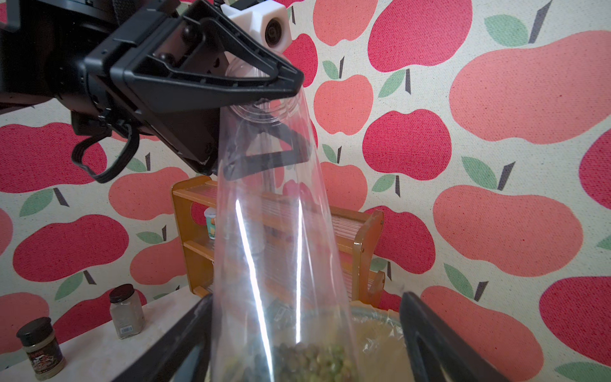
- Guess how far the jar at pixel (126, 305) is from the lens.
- 47.9 centimeters.
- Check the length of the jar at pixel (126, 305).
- 11.2 centimeters.
